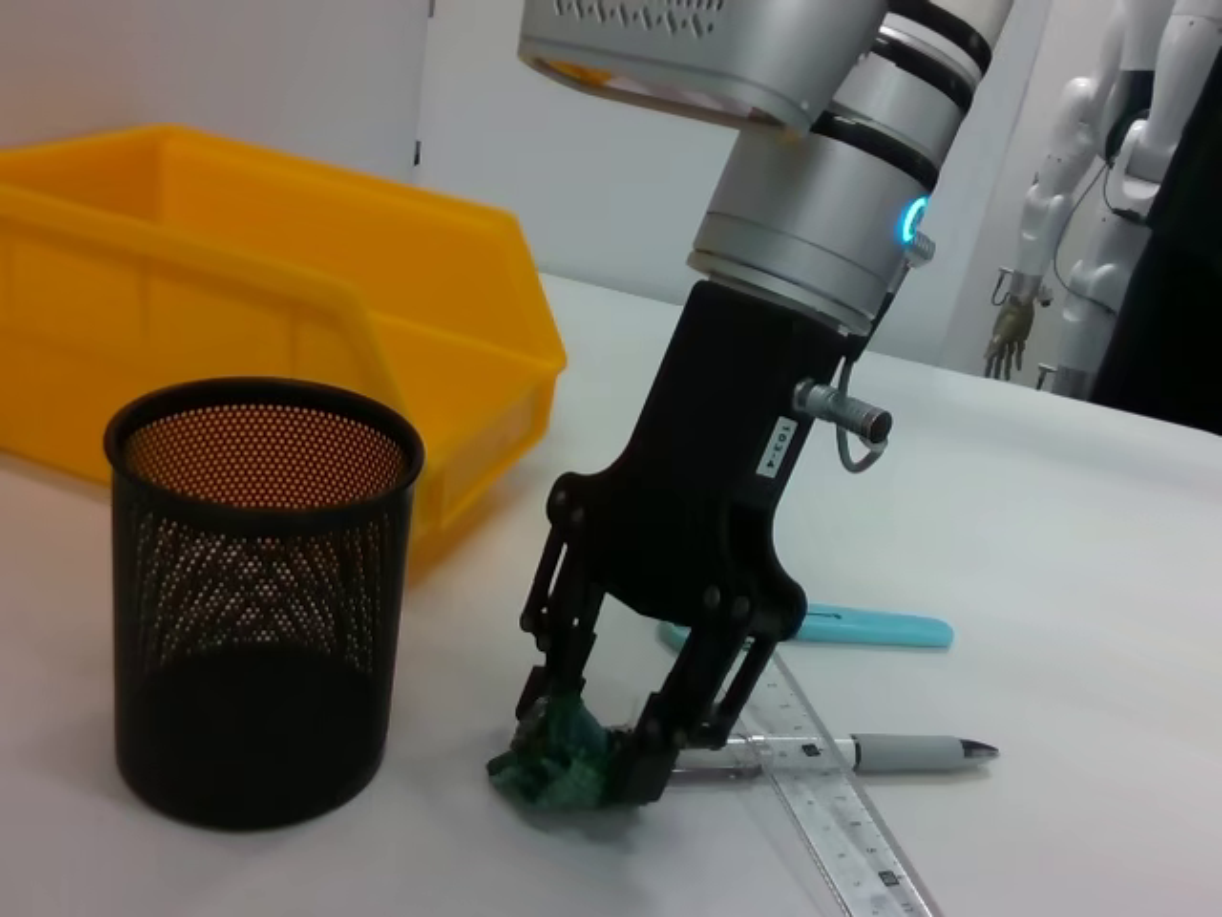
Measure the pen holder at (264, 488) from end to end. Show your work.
Actual span ≈ 12.9 cm
Edges: (264, 379), (264, 826)
Span in pixels = 826 - 379 = 447 px
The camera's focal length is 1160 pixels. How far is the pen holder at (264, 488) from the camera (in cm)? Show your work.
Distance from the camera = focal length * actual span / span in pixels = 1160 * 12.9 / 447 = 33.5 cm
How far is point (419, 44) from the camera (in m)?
0.82
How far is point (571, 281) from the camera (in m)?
0.84
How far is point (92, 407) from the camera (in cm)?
45.9
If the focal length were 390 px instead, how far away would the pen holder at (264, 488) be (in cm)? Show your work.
Distance from the camera = focal length * actual span / span in pixels = 390 * 12.9 / 447 = 11.3 cm
